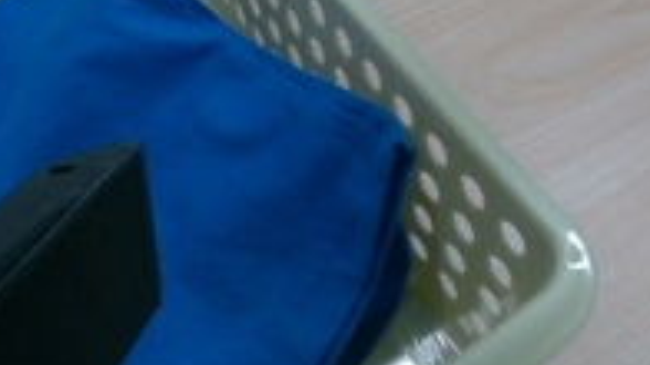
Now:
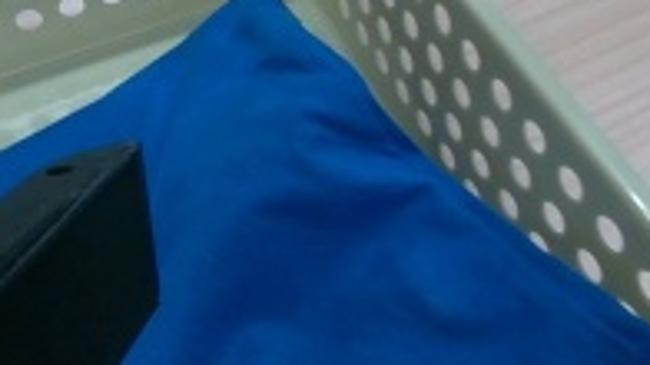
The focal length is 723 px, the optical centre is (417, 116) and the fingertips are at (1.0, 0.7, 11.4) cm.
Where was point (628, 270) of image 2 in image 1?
[358, 68]
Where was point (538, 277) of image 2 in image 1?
[300, 90]
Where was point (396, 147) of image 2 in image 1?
[195, 15]
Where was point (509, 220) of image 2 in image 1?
[289, 62]
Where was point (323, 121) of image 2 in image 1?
out of view
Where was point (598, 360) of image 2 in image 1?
[336, 138]
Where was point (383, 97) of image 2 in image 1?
[216, 8]
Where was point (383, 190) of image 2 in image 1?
[183, 47]
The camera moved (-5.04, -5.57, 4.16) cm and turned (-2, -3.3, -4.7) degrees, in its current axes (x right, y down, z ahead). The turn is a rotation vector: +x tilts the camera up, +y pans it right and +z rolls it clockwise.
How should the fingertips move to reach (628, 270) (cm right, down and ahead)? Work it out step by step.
Same point in image 1: (358, 68)
Lens distortion: small
With the camera's turn undone = (358, 68) rotated by (2, 3.3, 4.7) degrees = (405, 40)
Disparity in y = 40 - 270 = -230 px
Pixels from centre = 40 - 116 = -76 px
Depth = (focal length * move down - pixels from centre * move ahead) / disparity = (723 * (-5.57) - (-76) * 4.16) / (-230) = (-4027.11 - (-316.16)) / (-230) = -3710.95 / (-230) = 16.1 cm
Right of the camera = (x - centre x) * depth / focal length = (628 - 417) * 16.1 / 723 = 4.7 cm
Down from the camera = (y - centre y) * depth / focal length = (270 - 116) * 16.1 / 723 = 3.4 cm
From the fingertips = (right, down, depth) - fingertips = (4.7, 3.4, 16.1) - (1.0, 0.7, 11.4) = (3.7, 2.7, 4.7) cm
Would the fingertips close on that exact spot? no
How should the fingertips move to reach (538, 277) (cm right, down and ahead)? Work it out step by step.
Same point in image 1: (300, 90)
Lens distortion: small
With the camera's turn undone = (300, 90) rotated by (2, 3.3, 4.7) degrees = (346, 57)
Disparity in y = 57 - 277 = -220 px
Pixels from centre = 57 - 116 = -59 px
Depth = (focal length * move down - pixels from centre * move ahead) / disparity = (723 * (-5.57) - (-59) * 4.16) / (-220) = (-4027.11 - (-245.44)) / (-220) = -3781.67 / (-220) = 17.2 cm
Right of the camera = (x - centre x) * depth / focal length = (538 - 417) * 17.2 / 723 = 2.9 cm
Down from the camera = (y - centre y) * depth / focal length = (277 - 116) * 17.2 / 723 = 3.8 cm
From the fingertips = (right, down, depth) - fingertips = (2.9, 3.8, 17.2) - (1.0, 0.7, 11.4) = (1.9, 3.1, 5.8) cm
Would the fingertips close on that exact spot? no
